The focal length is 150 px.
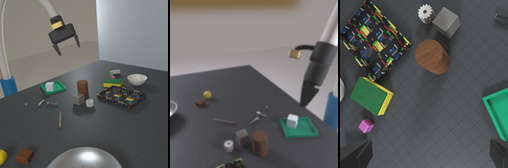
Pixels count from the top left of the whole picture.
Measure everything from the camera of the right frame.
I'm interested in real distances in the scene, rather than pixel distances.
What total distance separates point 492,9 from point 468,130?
0.833 ft

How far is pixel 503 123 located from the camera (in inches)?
10.98

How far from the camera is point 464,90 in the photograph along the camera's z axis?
0.31 meters

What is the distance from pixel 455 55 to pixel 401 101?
16.4 centimetres

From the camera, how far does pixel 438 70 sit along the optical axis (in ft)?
0.99

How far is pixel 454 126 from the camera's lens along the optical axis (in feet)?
1.03

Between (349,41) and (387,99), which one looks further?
(349,41)

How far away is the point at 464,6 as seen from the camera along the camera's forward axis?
329mm

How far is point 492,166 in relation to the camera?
0.923ft

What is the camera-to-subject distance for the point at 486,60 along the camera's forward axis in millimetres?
303

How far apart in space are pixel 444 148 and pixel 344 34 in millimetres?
405

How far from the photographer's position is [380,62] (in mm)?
391

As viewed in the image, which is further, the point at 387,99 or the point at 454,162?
the point at 387,99

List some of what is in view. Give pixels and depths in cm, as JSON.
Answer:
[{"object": "sponge", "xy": [371, 95], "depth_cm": 36.0}, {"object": "cube", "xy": [447, 22], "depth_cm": 30.0}, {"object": "gear", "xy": [426, 14], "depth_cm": 33.5}, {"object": "cylinder", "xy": [432, 56], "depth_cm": 27.0}]

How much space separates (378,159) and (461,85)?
0.27 m

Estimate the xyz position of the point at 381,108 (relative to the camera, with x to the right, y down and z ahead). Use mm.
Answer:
(-99, 56, 353)

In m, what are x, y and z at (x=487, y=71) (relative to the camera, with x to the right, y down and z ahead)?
(0.128, -0.025, 0.300)

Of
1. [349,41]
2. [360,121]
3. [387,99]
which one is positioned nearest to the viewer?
[387,99]
